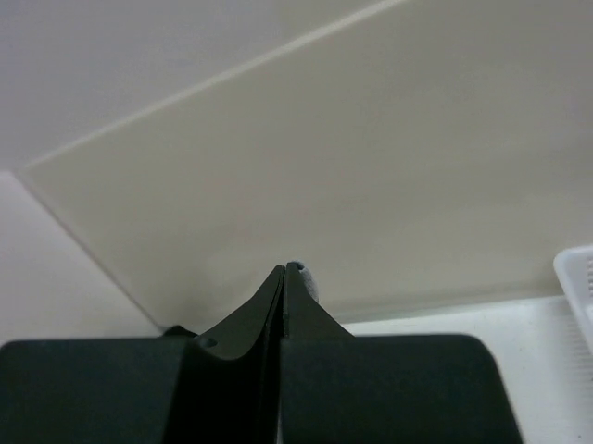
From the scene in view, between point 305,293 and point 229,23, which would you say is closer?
point 305,293

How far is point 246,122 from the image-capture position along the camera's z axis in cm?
54.9

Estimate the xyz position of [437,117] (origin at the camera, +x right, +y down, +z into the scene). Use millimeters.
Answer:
(185, -143, 481)

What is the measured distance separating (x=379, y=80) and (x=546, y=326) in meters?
0.486

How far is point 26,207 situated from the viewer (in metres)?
0.792

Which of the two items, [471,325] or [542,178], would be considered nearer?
[542,178]

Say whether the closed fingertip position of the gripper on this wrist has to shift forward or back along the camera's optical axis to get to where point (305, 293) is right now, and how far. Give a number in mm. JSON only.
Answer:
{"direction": "back", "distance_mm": 39}

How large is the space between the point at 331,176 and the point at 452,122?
190 millimetres

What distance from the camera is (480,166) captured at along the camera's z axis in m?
0.514

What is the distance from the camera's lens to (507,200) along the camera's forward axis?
0.540 m

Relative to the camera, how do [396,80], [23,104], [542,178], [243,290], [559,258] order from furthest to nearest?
[243,290] > [23,104] > [559,258] > [542,178] > [396,80]

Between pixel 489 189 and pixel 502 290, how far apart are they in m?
0.234

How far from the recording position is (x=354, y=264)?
695 mm

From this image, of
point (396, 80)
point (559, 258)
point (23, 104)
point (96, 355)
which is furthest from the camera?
point (23, 104)

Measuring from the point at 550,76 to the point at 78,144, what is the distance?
28.99 inches

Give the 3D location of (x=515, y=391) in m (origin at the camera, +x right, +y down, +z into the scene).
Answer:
(0.327, 0.251, 0.542)

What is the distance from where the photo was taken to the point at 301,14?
438 millimetres

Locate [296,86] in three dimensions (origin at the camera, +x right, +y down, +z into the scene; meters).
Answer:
(-0.003, -0.189, 0.496)

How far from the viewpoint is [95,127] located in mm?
625

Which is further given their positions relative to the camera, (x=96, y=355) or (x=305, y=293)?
(x=305, y=293)

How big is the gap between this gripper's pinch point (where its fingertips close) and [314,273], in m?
0.595

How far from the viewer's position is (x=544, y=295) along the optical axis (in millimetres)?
638

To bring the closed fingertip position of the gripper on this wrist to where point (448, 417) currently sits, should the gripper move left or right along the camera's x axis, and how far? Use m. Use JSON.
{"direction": "right", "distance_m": 0.017}

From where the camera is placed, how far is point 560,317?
0.598 meters

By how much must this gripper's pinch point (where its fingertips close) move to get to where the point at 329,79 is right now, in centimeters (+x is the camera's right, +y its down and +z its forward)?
(4.6, -21.2, 33.0)

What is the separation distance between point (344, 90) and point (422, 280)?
39.0 centimetres

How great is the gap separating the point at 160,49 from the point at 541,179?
0.567m
